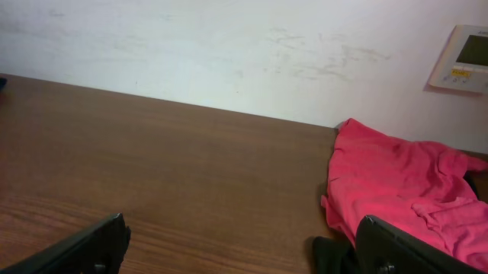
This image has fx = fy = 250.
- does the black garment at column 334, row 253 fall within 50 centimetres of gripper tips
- yes
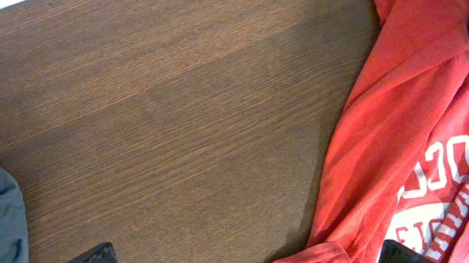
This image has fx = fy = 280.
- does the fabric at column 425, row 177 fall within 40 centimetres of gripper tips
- yes
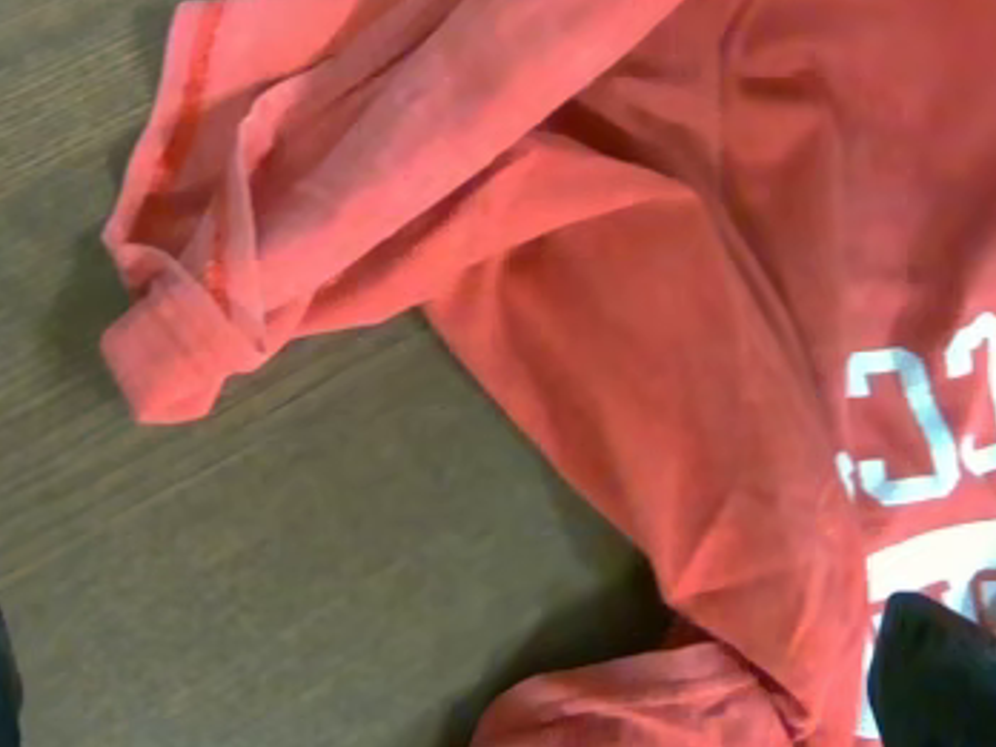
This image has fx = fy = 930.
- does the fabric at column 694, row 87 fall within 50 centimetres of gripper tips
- yes
